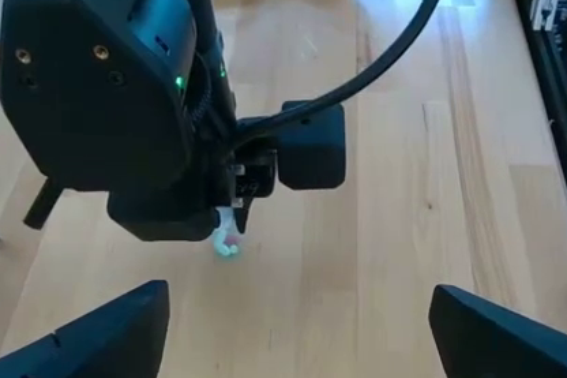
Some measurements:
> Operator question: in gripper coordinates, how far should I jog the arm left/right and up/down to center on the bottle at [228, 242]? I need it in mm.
Move 40 mm left and 86 mm down.
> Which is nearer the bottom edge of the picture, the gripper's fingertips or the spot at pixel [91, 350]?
The spot at pixel [91, 350] is nearer the bottom of the picture than the gripper's fingertips.
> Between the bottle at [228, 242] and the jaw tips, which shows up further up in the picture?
The bottle at [228, 242] is further up in the picture.
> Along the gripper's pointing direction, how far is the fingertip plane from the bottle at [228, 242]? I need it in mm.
Roughly 260 mm ahead of the tips.
